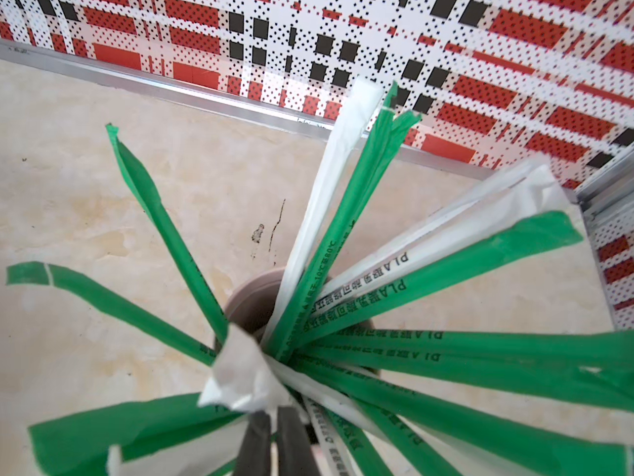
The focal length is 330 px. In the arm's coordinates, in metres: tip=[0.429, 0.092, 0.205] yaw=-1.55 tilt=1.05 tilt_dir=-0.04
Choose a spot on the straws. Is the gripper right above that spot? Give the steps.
Straws: pixel (460, 363)
Going straight down, the gripper lands at: (245, 467)
Error right in the picture ~ 0.080 m
Error up in the picture ~ 0.029 m
Picture right, in the arm's axes = (cos(yaw), sin(yaw)) = (cos(-1.55), sin(-1.55)) = (0.021, -1.000)
Picture up, in the arm's axes = (-sin(yaw), cos(yaw)) = (1.000, 0.021)
Move = error right * picture right + error up * picture up = 0.080 * (0.021, -1.000) + 0.029 * (1.000, 0.021) = (0.031, -0.079) m
New position = tip + move = (0.429, 0.092) + (0.031, -0.079) = (0.460, 0.013) m
Distance to move = sqrt(0.031**2 + (-0.079)**2) = 0.085 m
Lined up (within 0.02 m)? 0.085 >= 0.02, so no
